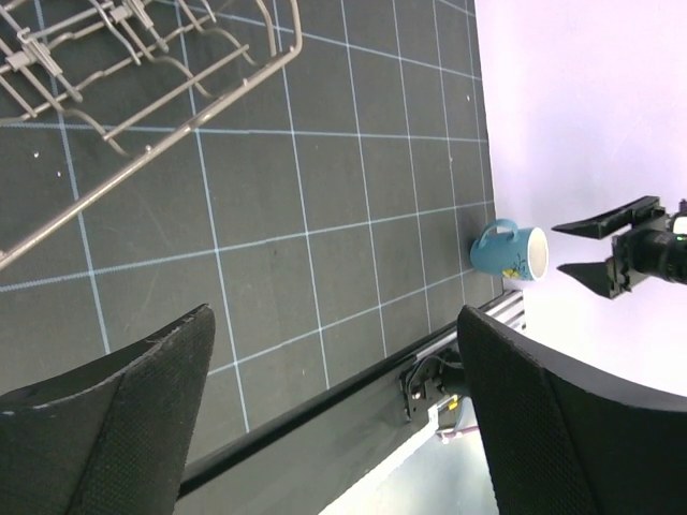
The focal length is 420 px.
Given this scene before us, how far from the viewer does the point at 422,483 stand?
1.987 ft

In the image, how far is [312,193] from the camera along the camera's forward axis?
0.468m

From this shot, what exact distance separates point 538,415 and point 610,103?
29.90 inches

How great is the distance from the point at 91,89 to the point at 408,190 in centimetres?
39.6

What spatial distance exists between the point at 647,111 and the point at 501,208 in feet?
0.869

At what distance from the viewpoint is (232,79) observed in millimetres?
398

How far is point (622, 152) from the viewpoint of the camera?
0.672m

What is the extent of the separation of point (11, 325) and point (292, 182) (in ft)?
0.885

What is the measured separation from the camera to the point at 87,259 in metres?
0.312

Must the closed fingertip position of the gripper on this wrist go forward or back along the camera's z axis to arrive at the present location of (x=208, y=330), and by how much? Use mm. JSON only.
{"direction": "back", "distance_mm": 19}

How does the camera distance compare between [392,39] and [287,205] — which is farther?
[392,39]

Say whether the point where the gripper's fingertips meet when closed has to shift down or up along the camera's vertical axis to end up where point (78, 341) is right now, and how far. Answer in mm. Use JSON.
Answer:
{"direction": "down", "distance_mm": 42}

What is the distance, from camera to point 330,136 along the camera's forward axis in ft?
1.598

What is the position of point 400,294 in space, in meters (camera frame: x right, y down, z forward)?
(0.077, 0.047, 0.579)

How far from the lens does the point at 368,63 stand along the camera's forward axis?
536 mm

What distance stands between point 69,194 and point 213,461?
0.259m

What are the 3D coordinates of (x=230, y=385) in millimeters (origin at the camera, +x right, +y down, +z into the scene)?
(-107, 118, 395)

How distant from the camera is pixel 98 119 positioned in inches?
12.46

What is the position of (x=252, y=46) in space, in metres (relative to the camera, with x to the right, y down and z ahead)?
(-0.091, -0.211, 0.415)

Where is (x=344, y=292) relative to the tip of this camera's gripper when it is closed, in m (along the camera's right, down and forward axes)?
(0.003, 0.020, 0.352)

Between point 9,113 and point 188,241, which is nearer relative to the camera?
point 9,113

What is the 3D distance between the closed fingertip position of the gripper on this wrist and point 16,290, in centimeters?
25.6

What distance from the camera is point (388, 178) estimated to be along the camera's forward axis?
0.559 metres

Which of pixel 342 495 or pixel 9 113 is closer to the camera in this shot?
pixel 9 113

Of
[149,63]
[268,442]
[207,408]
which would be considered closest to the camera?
[149,63]

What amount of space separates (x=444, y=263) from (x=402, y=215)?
0.127 metres

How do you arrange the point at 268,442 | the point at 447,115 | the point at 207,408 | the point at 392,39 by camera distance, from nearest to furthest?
1. the point at 207,408
2. the point at 268,442
3. the point at 392,39
4. the point at 447,115
